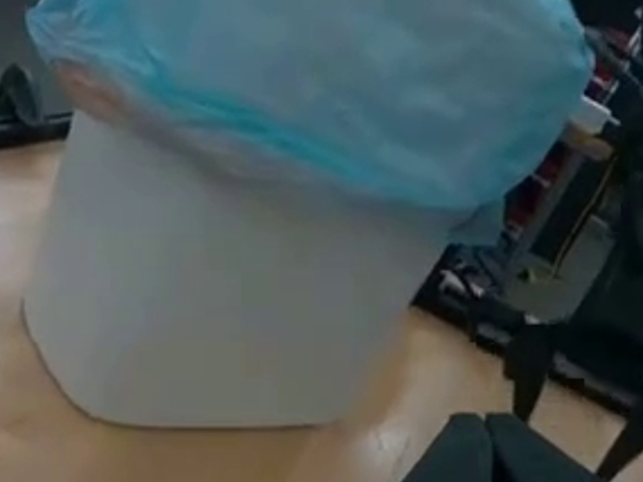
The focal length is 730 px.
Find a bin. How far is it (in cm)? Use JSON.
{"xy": [219, 293], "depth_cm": 36.4}
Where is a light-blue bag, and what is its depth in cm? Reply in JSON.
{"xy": [335, 43], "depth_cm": 31.1}
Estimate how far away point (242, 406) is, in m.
0.421
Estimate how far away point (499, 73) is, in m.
0.343
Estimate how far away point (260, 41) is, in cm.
30.7
